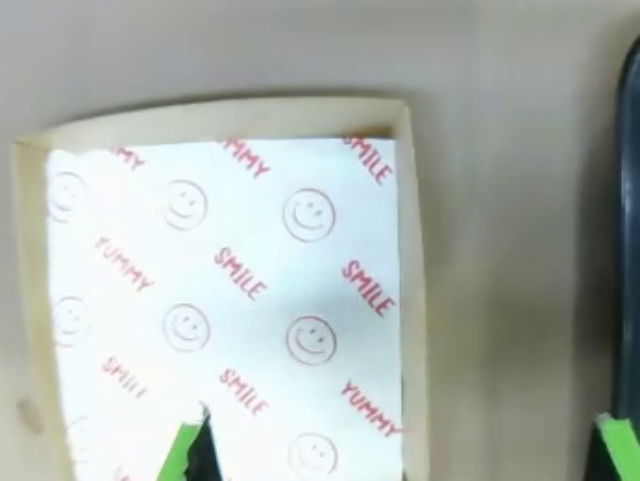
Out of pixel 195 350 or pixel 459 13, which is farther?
pixel 195 350

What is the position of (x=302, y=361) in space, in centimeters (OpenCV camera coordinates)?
(-0.6, 4.1, 22.3)

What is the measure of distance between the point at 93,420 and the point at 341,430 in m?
0.098

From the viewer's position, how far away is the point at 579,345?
211mm

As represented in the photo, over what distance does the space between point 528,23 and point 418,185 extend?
2.49 inches

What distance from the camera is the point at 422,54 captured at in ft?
0.675

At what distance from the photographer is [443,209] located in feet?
0.696

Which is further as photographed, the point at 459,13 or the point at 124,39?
the point at 124,39

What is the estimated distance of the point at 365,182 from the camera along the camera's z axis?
21.0cm

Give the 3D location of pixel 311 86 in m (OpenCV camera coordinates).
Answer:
(-0.003, -0.050, 0.214)

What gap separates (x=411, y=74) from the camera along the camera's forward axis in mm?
207

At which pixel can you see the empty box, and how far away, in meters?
[226,313], 0.225 meters

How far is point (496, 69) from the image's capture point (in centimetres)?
20.2

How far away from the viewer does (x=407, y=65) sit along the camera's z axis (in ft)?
0.680

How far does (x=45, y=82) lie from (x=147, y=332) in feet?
0.324

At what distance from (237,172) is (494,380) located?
110mm

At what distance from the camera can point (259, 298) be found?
0.729 feet
